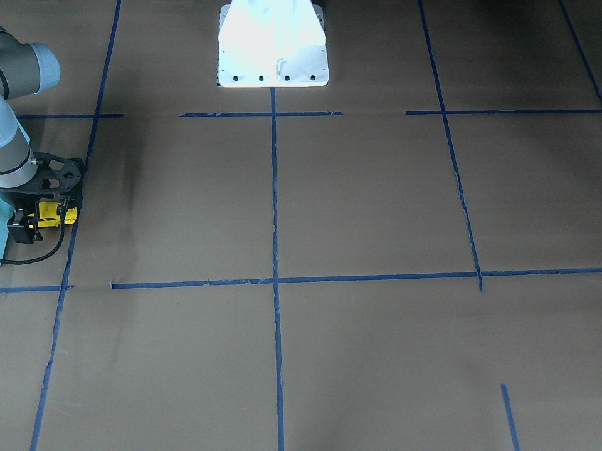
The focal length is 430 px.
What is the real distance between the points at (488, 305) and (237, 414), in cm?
50.7
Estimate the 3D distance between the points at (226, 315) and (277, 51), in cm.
59.9
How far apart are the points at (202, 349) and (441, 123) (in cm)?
72.0
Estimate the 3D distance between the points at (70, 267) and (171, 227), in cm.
20.0
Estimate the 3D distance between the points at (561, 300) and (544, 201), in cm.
21.7
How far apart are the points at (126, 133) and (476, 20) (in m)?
0.94
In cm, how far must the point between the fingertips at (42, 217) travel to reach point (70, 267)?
11.2
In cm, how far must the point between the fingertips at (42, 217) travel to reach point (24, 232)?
11.2
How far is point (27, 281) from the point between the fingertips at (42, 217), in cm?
12.3
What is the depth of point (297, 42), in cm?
104.0
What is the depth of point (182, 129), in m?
0.97
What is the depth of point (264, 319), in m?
0.80
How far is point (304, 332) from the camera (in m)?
0.80
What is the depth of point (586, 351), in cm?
80.7
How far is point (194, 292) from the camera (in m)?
0.81
